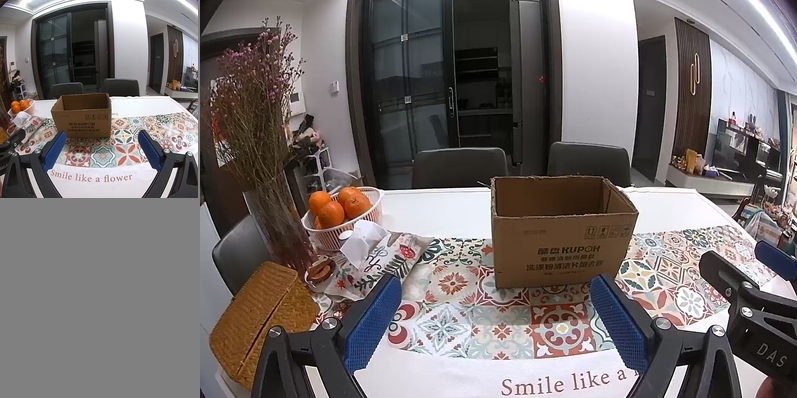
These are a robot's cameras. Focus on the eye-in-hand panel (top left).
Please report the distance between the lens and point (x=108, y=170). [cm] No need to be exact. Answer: Point (x=108, y=170) sits about 24 cm away.
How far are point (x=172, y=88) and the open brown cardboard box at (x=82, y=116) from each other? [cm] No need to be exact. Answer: Around 271 cm, point to point.
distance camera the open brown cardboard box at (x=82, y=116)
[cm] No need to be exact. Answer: 33 cm or so.
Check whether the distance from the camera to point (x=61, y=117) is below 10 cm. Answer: No
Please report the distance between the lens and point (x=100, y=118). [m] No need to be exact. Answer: Maybe 0.33 m.
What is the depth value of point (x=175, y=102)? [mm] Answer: Roughly 625 mm.
